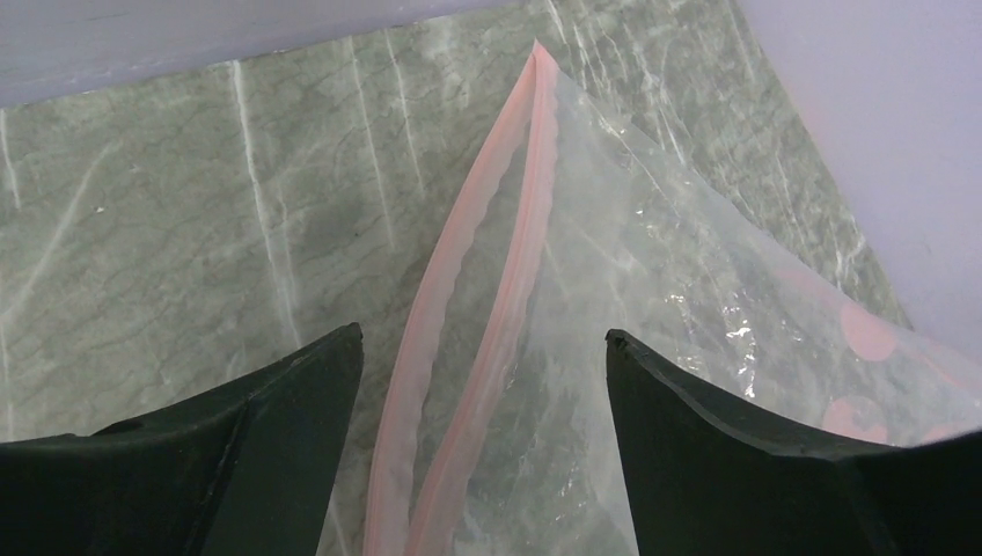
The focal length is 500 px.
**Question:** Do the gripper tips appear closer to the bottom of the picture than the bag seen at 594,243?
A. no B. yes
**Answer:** B.

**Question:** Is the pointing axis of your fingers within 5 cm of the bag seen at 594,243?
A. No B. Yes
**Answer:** A.

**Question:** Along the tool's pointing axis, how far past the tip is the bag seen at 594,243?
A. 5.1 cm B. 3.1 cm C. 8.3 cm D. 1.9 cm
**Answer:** C.

